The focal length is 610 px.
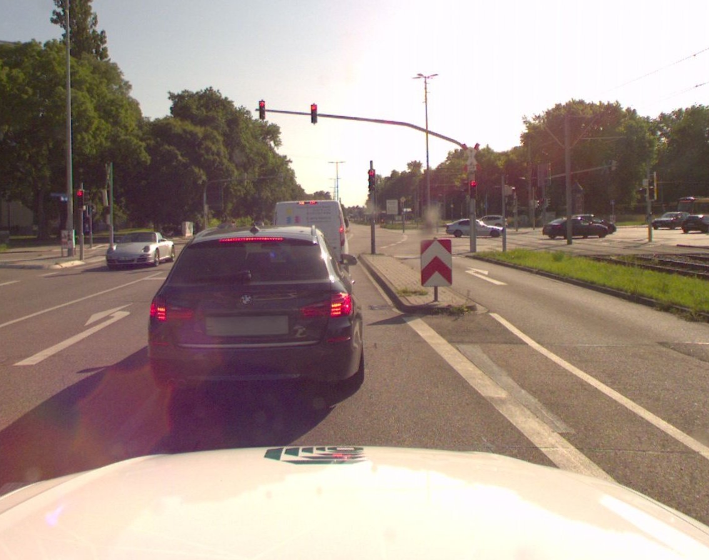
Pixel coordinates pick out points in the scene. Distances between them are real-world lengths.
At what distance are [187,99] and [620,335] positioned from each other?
209ft

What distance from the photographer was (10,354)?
719 centimetres

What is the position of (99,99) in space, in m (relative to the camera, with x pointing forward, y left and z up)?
(49.74, 22.46, 15.47)

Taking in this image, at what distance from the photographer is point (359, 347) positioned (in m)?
4.84

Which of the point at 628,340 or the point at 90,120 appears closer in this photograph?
the point at 628,340

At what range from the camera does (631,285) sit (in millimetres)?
12340

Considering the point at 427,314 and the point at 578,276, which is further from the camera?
the point at 578,276

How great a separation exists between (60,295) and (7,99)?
4050 cm

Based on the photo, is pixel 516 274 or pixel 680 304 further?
pixel 516 274

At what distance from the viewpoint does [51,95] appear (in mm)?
44664

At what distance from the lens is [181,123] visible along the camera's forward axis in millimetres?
57539

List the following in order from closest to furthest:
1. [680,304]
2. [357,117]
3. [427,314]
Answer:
1. [427,314]
2. [680,304]
3. [357,117]

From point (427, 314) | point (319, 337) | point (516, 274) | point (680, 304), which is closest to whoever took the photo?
point (319, 337)

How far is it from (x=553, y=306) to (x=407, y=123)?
18.0 m

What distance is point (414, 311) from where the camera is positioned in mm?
9859

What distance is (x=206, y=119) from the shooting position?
6137cm

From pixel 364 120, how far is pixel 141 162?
31.5 metres

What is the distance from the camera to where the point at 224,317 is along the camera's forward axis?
4.77 meters

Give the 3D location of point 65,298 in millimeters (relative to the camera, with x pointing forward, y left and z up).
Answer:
(12546, 6235, -376)

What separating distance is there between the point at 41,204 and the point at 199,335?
54629mm

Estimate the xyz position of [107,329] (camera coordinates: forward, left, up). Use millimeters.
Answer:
(8751, 3684, -701)

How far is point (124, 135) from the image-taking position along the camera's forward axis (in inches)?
2265

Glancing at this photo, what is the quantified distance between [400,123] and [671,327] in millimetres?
19407
